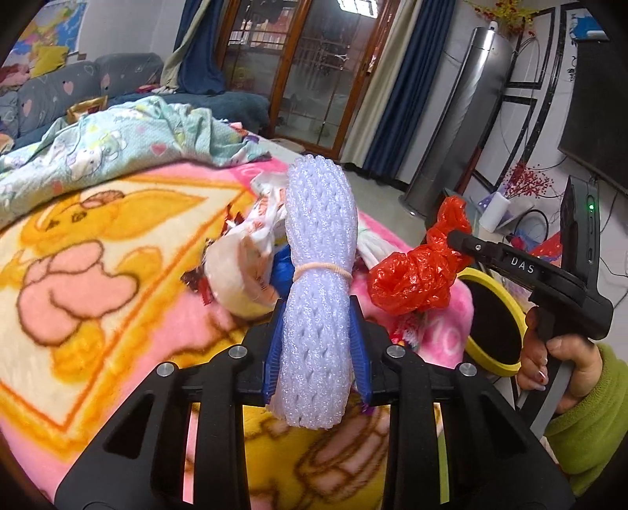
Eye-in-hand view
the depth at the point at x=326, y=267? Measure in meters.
0.111
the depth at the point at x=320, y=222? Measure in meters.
0.121
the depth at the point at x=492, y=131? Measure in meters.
1.396
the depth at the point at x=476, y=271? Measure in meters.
0.475
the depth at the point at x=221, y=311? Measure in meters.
0.202
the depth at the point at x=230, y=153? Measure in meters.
0.430
